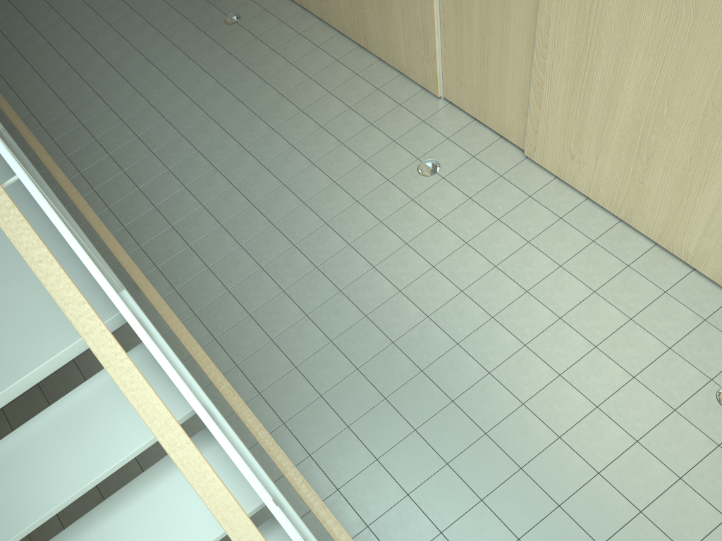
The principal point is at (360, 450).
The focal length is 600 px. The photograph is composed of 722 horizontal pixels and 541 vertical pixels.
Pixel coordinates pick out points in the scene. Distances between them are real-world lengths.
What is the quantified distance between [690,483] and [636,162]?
2.14 meters

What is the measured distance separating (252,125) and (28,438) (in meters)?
4.13

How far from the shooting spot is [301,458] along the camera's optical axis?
4.01m

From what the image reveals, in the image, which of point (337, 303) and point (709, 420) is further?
point (337, 303)

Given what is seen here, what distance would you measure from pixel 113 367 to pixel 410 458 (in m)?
2.32

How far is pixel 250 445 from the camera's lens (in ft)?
13.5

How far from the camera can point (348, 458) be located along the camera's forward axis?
3952mm

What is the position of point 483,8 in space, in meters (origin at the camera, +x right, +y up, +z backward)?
(0.87, 3.12, -4.24)

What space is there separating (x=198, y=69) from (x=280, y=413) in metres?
4.16

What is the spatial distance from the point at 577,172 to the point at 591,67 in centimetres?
77

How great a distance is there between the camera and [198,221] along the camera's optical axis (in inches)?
201

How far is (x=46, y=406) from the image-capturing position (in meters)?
4.55

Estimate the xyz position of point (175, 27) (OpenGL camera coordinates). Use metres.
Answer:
(-1.99, 4.53, -6.41)

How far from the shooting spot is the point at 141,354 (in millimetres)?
2757

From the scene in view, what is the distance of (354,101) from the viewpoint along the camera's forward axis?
17.8 feet

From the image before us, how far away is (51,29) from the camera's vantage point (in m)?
6.81

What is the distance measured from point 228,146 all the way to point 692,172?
12.6 feet

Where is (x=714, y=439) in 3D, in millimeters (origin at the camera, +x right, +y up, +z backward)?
(2127, 59, -3603)

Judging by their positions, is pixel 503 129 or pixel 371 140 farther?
pixel 371 140

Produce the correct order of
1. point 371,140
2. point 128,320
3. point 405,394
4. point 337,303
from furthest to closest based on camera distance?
1. point 371,140
2. point 337,303
3. point 405,394
4. point 128,320

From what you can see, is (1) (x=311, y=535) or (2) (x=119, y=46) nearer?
(1) (x=311, y=535)

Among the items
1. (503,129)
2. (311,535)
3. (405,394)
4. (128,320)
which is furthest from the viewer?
(503,129)

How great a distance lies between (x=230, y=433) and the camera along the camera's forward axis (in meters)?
2.54
